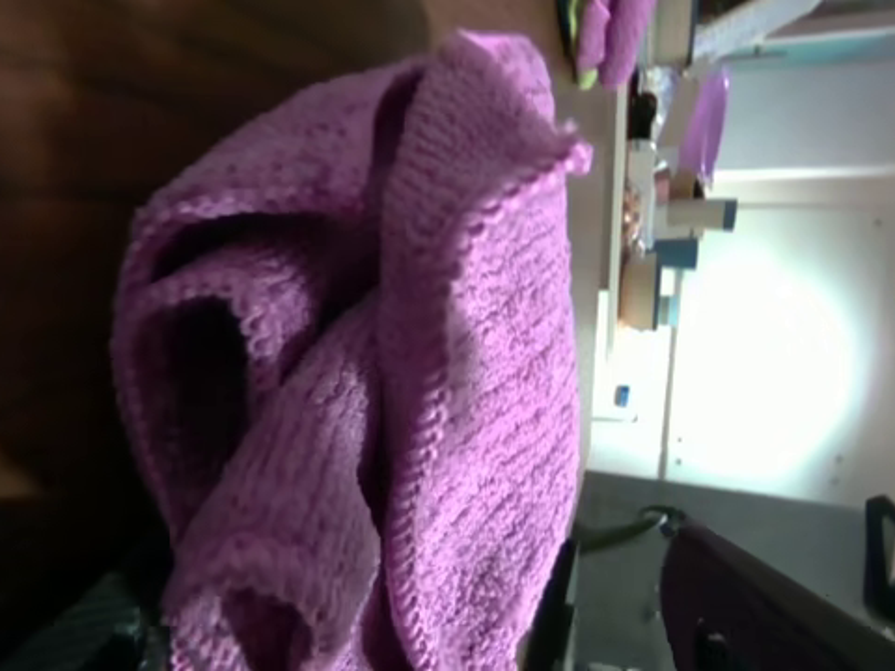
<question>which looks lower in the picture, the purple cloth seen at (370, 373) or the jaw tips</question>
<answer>the jaw tips</answer>
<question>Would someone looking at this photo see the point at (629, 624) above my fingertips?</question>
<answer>no</answer>
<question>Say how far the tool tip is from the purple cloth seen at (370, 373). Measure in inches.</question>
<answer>1.4</answer>
